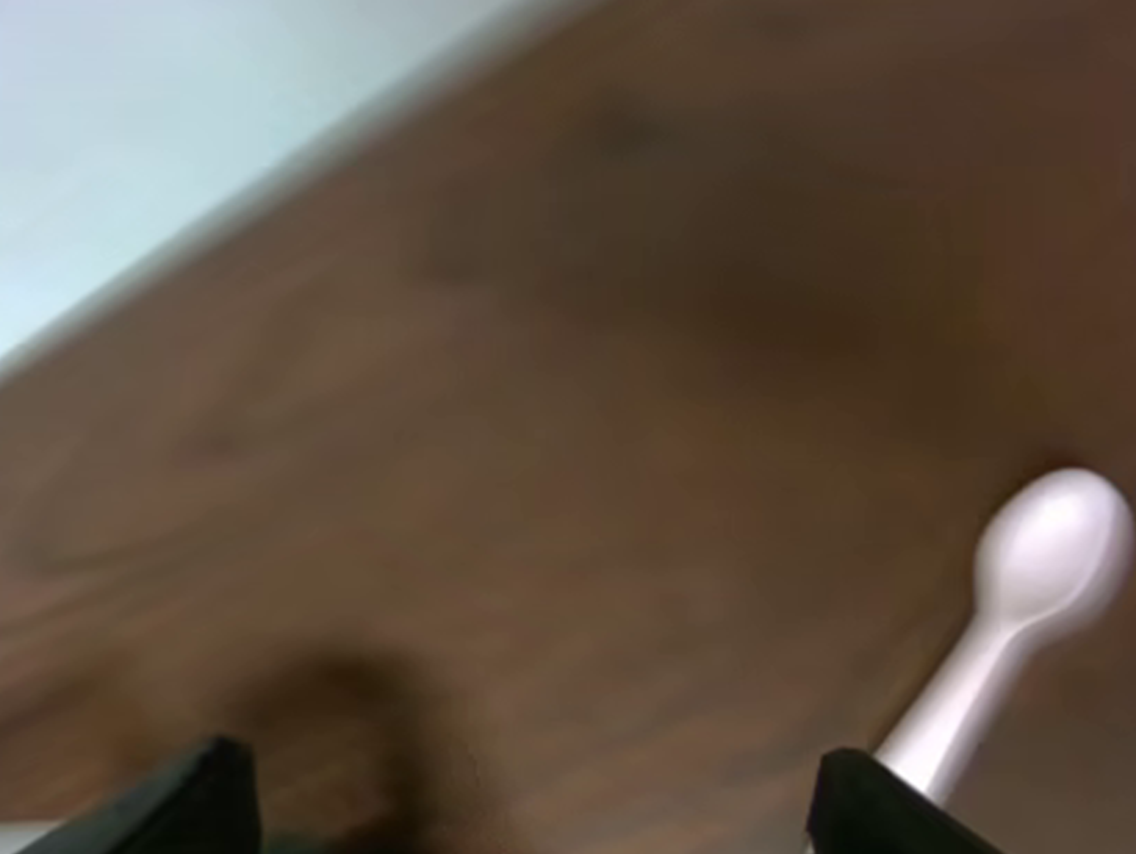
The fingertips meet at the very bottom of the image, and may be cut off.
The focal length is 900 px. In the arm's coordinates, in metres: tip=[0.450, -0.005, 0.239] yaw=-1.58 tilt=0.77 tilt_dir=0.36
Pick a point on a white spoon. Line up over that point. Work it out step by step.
White spoon: pixel (1054, 547)
Going straight down, the gripper lands at: (758, 763)
Offset right in the image ≈ 0.100 m
Offset up in the image ≈ 0.070 m
Image right, in the arm's axes = (cos(yaw), sin(yaw)) = (cos(-1.58), sin(-1.58)) = (-0.009, -1.000)
Image up, in the arm's axes = (-sin(yaw), cos(yaw)) = (1.000, -0.009)
Move = offset right × image right + offset up × image up = 0.100 × (-0.009, -1.000) + 0.070 × (1.000, -0.009) = (0.069, -0.101) m
Target = tip + move = (0.450, -0.005) + (0.069, -0.101) = (0.519, -0.106) m
Length of the move = √(0.069² + (-0.101)²) = 0.122 m
Lined up to begin with (within 0.02 m)? 0.122 ≥ 0.02, so no
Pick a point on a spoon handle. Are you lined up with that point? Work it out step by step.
Spoon handle: pixel (932, 741)
Going straight down, the gripper lands at: (758, 763)
Offset right in the image ≈ 0.057 m
Offset up in the image ≈ 0.008 m
Image right, in the arm's axes = (cos(yaw), sin(yaw)) = (cos(-1.58), sin(-1.58)) = (-0.009, -1.000)
Image up, in the arm's axes = (-sin(yaw), cos(yaw)) = (1.000, -0.009)
Move = offset right × image right + offset up × image up = 0.057 × (-0.009, -1.000) + 0.008 × (1.000, -0.009) = (0.007, -0.057) m
Target = tip + move = (0.450, -0.005) + (0.007, -0.057) = (0.457, -0.062) m
Length of the move = √(0.007² + (-0.057)²) = 0.057 m
Lined up (within 0.02 m)? 0.057 ≥ 0.02, so no
